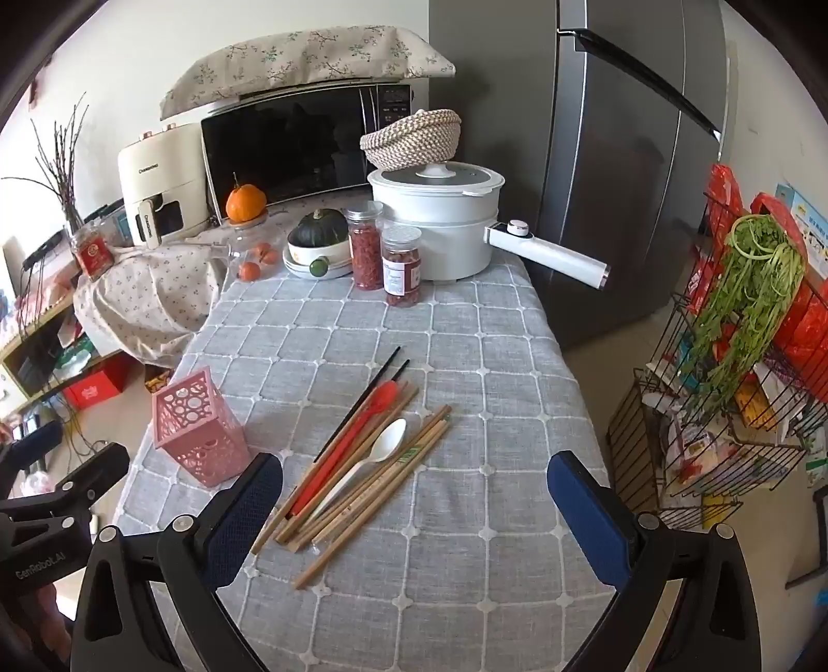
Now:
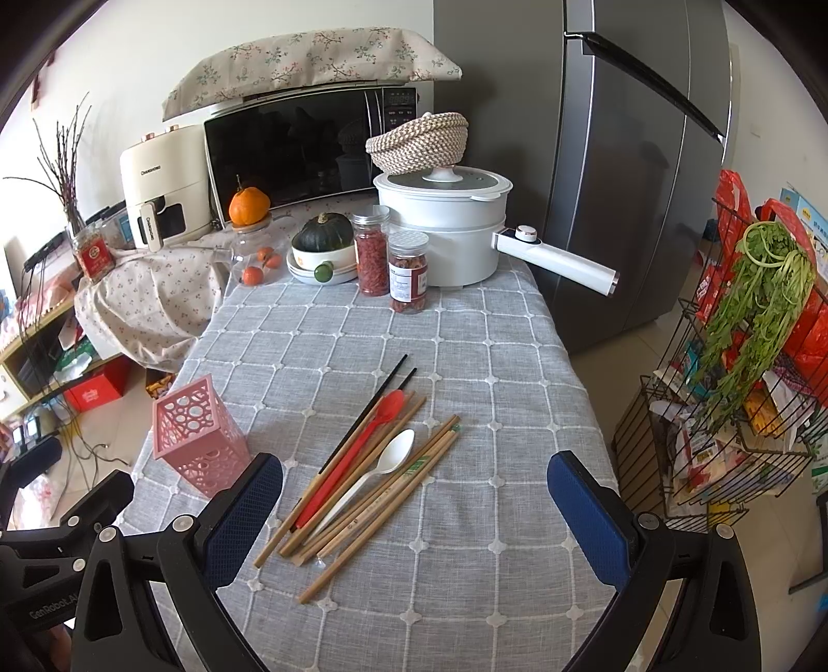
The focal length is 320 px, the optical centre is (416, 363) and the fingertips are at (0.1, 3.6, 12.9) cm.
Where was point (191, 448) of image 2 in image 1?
[189, 438]
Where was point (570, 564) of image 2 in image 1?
[559, 551]
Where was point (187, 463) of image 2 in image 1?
[186, 453]
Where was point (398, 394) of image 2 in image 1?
[391, 385]
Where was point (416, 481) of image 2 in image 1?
[408, 469]
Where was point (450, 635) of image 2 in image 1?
[441, 620]
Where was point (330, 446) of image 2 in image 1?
[325, 436]
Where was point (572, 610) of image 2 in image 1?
[562, 598]
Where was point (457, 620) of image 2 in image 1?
[448, 605]
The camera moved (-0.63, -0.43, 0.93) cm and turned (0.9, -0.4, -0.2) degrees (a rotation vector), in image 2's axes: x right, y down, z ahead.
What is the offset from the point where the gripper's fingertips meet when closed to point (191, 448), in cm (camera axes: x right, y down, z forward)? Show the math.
Match in image 1: (189, 438)
Lens distortion: too large to triangulate
Estimated depth ≈ 22.0 cm
Right of the camera ≈ -19.6 cm
Down from the camera ≈ 7.4 cm
From the fingertips = (right, down, depth) - fingertips = (-19.6, 7.4, 22.0) - (0.1, 3.6, 12.9) = (-19.7, 3.8, 9.1) cm
If I closed now, would that point be between the fingertips? no
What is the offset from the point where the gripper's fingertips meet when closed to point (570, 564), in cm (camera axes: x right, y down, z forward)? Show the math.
Match in image 1: (559, 551)
Lens distortion: too large to triangulate
Estimated depth ≈ 22.3 cm
Right of the camera ≈ 14.0 cm
Down from the camera ≈ 18.2 cm
From the fingertips = (right, down, depth) - fingertips = (14.0, 18.2, 22.3) - (0.1, 3.6, 12.9) = (13.9, 14.6, 9.4) cm
If I closed now, would that point be between the fingertips? no
